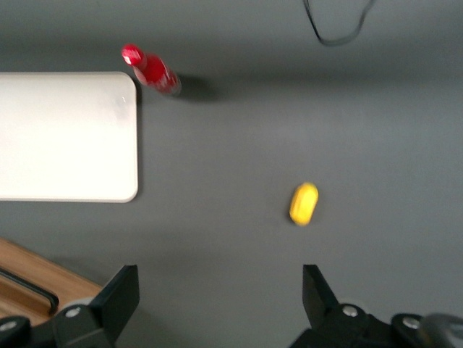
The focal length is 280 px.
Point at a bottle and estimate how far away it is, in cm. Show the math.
Location: (153, 74)
Opposite edges: (139, 81), (161, 59)
Size in pixels = √((161 - 139)² + (81 - 59)²) = 31 px
Real size ≈ 5.1 cm
Depth = focal length × real size / size in pixels = 280 × 5.1 / 31 = 46.1 cm
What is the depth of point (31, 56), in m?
0.583
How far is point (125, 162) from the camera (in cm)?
59.5
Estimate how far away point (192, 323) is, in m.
0.620
